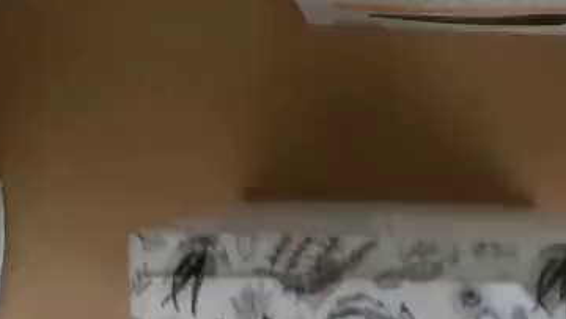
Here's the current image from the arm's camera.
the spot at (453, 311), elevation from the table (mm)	189
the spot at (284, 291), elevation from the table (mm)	186
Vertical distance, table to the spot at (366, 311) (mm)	188
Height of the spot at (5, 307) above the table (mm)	0
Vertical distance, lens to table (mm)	372
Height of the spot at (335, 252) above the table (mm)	184
